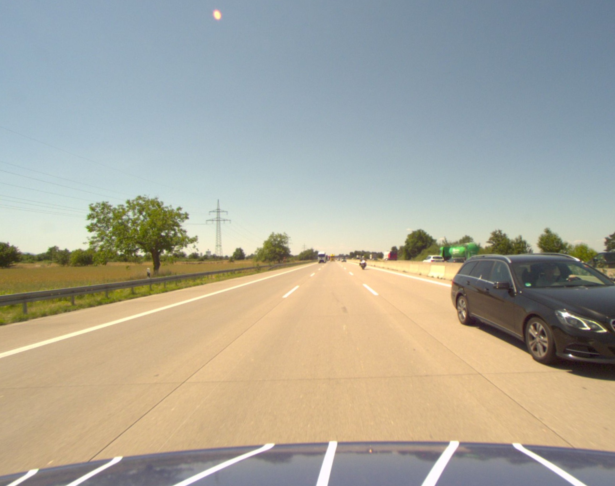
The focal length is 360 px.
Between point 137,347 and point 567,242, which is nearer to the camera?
point 137,347

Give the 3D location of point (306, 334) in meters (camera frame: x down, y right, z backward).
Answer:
(2.01, 0.03, -7.73)

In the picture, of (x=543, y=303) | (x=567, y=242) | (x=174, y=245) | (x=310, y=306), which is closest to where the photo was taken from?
(x=543, y=303)

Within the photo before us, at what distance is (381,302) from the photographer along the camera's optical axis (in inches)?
488

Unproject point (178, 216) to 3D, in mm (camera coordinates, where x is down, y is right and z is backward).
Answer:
(-2518, -12349, -36320)

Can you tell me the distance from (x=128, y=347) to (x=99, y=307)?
815 cm

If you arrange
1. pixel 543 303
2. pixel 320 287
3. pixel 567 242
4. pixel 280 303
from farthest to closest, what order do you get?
pixel 567 242 > pixel 320 287 > pixel 280 303 > pixel 543 303

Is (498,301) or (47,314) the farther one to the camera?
(47,314)

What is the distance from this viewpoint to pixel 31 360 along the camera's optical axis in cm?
671

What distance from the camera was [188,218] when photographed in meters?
35.9

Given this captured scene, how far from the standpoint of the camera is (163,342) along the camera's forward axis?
25.3 ft

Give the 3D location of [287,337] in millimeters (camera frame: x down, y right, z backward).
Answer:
(2021, -391, -7539)

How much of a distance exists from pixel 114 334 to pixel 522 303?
9181 mm

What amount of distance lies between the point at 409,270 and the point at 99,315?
2561cm

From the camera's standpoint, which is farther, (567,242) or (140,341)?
(567,242)

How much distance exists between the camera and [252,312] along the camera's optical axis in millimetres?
11372

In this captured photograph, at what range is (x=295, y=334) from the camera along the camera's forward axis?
7.76 metres

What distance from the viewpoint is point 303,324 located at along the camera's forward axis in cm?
889

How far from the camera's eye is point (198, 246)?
45.1 meters

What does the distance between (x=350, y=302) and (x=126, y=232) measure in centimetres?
2868

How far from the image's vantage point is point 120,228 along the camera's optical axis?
34.8 meters

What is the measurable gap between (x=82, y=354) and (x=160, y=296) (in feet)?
37.0

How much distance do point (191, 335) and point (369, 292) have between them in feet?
31.0
